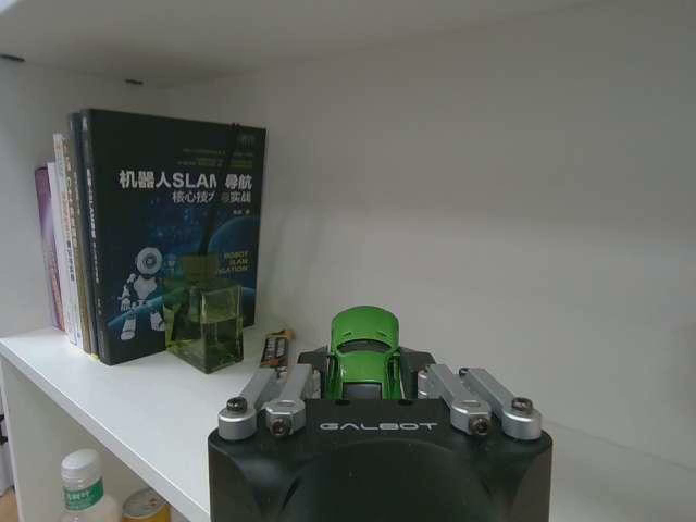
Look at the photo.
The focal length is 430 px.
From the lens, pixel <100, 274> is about 17.5 inches away.
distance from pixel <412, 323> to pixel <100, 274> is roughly 13.1 inches
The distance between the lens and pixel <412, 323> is 17.7 inches.
